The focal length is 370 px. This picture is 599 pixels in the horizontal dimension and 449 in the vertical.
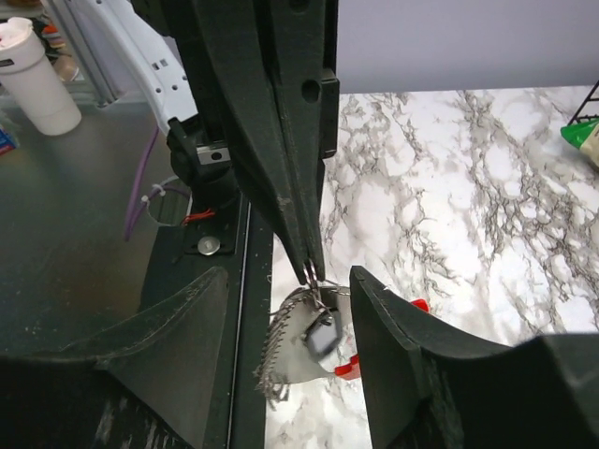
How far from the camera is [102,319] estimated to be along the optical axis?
442 mm

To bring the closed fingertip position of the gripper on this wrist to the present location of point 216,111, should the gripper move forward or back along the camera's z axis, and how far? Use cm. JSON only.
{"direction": "forward", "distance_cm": 3.8}

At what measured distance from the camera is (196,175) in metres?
0.446

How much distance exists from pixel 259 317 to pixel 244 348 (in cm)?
4.0

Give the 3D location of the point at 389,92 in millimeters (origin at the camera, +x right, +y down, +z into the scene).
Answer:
(174, -267, 726)

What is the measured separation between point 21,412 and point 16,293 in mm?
541

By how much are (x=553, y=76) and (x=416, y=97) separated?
0.280 metres

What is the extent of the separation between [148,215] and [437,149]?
1.516 ft

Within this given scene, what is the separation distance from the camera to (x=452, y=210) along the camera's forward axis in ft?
1.710

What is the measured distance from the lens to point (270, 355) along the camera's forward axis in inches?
6.35

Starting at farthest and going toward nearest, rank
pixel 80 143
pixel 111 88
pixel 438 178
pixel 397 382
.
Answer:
pixel 111 88
pixel 80 143
pixel 438 178
pixel 397 382

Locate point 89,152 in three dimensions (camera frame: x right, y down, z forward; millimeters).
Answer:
(-363, -126, 622)

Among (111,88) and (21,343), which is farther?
(111,88)

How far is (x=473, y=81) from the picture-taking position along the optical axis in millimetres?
711

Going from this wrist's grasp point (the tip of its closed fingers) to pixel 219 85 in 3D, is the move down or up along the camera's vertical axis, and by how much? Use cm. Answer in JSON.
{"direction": "up", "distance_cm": 7.5}

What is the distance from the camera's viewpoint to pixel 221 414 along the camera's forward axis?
37.7cm

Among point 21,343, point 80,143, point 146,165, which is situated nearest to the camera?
point 21,343

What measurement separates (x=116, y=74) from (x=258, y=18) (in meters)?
0.672

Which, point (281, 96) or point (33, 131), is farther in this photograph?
point (33, 131)

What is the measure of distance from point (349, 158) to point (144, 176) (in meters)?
0.328

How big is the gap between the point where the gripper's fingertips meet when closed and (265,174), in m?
0.043

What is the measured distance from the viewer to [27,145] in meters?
0.639

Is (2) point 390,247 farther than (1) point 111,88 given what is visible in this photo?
No

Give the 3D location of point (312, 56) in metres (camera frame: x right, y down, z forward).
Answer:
(0.004, -0.068, 0.147)

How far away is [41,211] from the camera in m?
0.547

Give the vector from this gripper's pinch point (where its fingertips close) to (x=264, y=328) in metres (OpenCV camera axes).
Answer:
(-0.038, 0.100, 0.282)

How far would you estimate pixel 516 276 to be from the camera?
0.455 m
